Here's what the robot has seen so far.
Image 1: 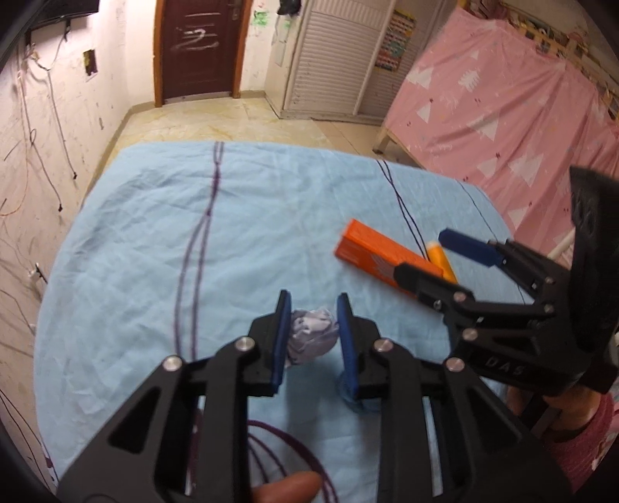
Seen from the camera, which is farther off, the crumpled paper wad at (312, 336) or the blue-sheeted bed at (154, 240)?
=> The blue-sheeted bed
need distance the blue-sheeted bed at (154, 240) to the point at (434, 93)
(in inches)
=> 69.9 in
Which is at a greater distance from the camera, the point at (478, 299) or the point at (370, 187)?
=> The point at (370, 187)
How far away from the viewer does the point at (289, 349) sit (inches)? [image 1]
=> 4.1 in
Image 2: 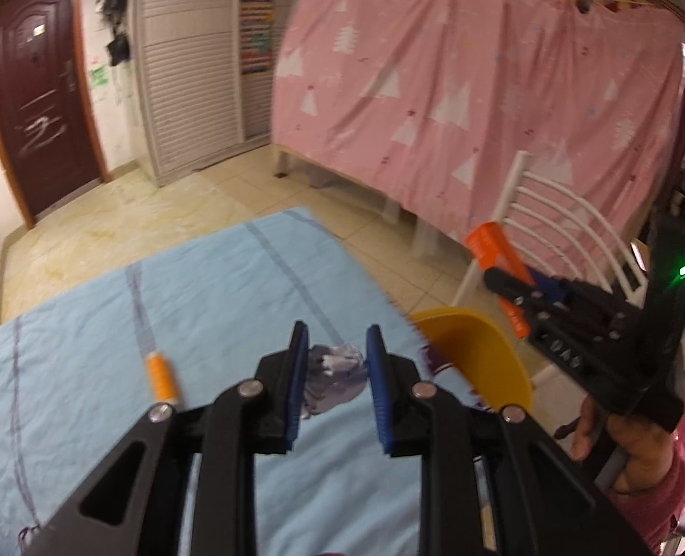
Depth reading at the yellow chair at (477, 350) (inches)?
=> 18.1 in
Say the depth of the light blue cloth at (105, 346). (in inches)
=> 8.8 in
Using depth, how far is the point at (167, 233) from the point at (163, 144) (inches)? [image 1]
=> 5.8 in
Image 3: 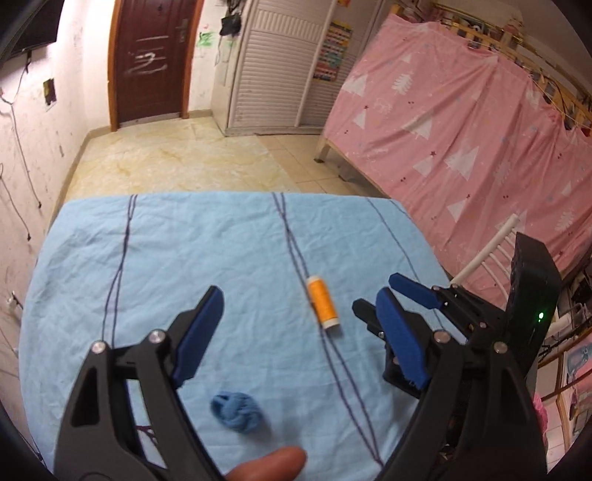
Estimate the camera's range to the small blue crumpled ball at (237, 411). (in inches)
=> 4.6 in
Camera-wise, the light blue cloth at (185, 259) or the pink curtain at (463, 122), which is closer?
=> The light blue cloth
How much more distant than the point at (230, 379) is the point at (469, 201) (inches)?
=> 34.4 in
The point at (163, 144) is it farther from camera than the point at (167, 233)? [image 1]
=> Yes
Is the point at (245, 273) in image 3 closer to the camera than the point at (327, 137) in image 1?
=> Yes
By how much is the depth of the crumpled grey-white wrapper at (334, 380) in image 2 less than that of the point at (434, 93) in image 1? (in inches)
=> 44.3 in
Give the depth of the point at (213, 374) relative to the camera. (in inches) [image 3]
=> 6.0 in
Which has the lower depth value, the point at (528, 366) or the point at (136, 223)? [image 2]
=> The point at (528, 366)
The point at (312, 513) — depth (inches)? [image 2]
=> 6.2 in
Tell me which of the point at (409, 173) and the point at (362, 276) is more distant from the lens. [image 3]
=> The point at (409, 173)
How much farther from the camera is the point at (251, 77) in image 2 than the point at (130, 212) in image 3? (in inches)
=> 63.7 in
